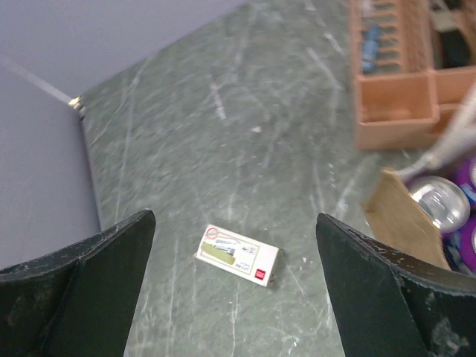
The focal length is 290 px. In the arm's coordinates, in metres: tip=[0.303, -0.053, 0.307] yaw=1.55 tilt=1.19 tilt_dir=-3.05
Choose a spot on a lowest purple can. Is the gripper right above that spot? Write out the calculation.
Lowest purple can: pixel (460, 245)
Going straight down, the gripper lands at: (295, 252)
Error right in the image ≈ 0.169 m
Error up in the image ≈ -0.002 m
Image right, in the arm's axes = (cos(yaw), sin(yaw)) = (cos(1.55), sin(1.55)) = (0.021, 1.000)
Image up, in the arm's axes = (-sin(yaw), cos(yaw)) = (-1.000, 0.021)
Move = error right · image right + error up · image up = 0.169 · (0.021, 1.000) + (-0.002) · (-1.000, 0.021) = (0.006, 0.169) m
Target = tip + move = (0.303, -0.053) + (0.006, 0.169) = (0.309, 0.116) m
Length of the move = √(0.006² + 0.169²) = 0.169 m
Lined up (within 0.02 m)? 0.169 ≥ 0.02, so no
